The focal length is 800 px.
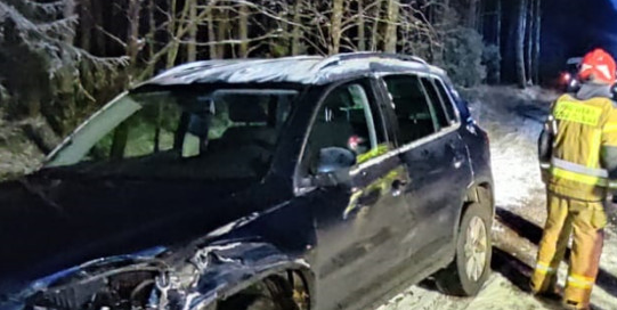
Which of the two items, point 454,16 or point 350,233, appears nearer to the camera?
point 350,233

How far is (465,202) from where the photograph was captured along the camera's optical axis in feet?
20.4

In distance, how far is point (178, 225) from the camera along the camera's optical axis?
3824 mm

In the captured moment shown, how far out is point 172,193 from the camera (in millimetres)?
4244

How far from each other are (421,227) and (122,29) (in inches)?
933

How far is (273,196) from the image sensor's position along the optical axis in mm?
4218

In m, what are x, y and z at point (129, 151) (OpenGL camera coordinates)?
(-1.08, 0.02, -5.11)

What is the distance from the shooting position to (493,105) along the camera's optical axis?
24.8 m

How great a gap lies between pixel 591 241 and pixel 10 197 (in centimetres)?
393

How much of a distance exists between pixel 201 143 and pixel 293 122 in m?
0.62

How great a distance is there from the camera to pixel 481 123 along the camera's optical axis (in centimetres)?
1847

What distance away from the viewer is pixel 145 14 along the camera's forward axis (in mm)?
25310

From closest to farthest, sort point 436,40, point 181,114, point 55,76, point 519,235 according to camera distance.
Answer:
point 181,114 → point 519,235 → point 55,76 → point 436,40

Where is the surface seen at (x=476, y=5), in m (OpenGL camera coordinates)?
(6.96, 6.21, -32.62)

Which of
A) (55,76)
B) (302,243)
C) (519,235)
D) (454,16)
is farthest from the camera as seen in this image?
(454,16)

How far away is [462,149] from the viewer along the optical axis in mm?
6219

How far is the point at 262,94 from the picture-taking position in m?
4.98

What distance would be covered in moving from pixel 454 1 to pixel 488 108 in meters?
10.7

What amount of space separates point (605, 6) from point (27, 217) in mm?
63337

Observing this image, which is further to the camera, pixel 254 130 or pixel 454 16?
pixel 454 16

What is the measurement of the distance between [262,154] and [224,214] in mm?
620

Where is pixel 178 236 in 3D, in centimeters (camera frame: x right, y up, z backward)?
(-57, -37, -372)
